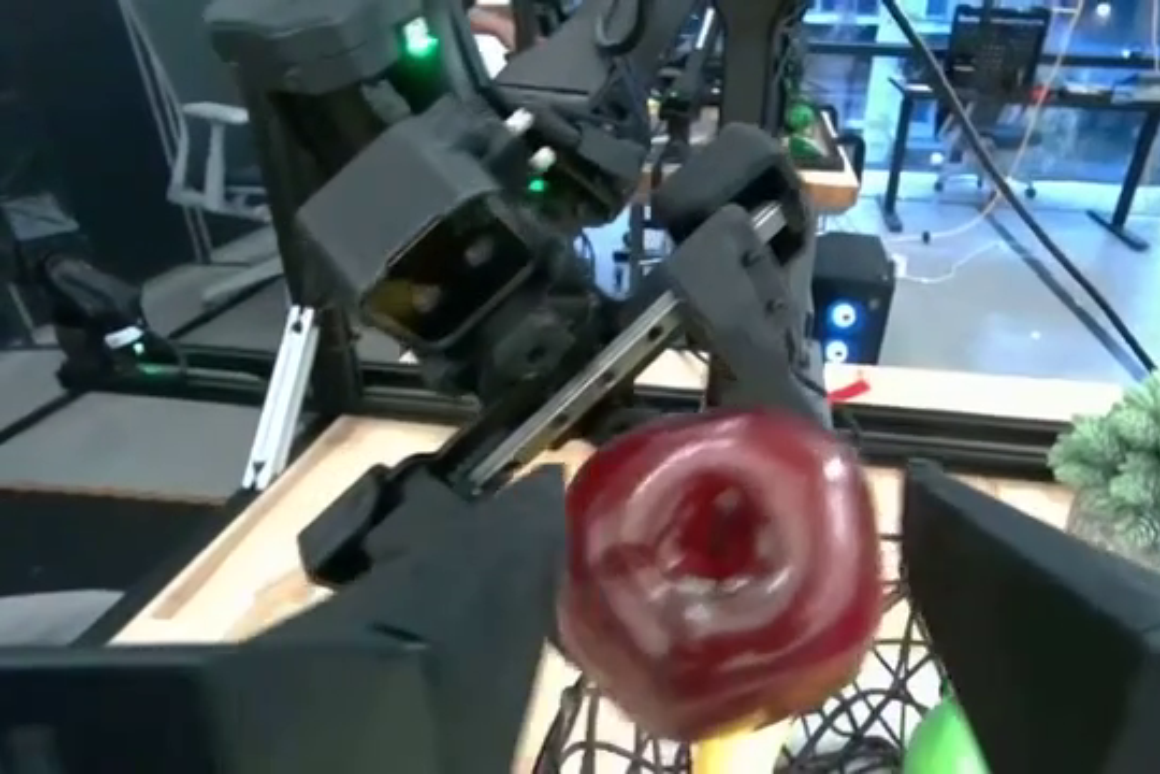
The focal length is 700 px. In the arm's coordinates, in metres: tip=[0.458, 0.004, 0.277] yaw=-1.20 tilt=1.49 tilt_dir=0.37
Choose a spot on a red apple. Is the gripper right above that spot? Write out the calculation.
Red apple: pixel (720, 592)
Spot straight below the gripper: (726, 692)
Error right in the picture ≈ -0.002 m
Error up in the picture ≈ 0.012 m
Picture right, in the arm's axes = (cos(yaw), sin(yaw)) = (cos(-1.20), sin(-1.20)) = (0.362, -0.932)
Picture up, in the arm's axes = (-sin(yaw), cos(yaw)) = (0.932, 0.362)
Move = error right · picture right + error up · picture up = -0.002 · (0.362, -0.932) + 0.012 · (0.932, 0.362) = (0.010, 0.006) m
Goal = tip + move = (0.458, 0.004) + (0.010, 0.006) = (0.468, 0.010) m
Length of the move = √(0.010² + 0.006²) = 0.012 m
Lined up (within 0.02 m)? 0.012 < 0.02, so yes
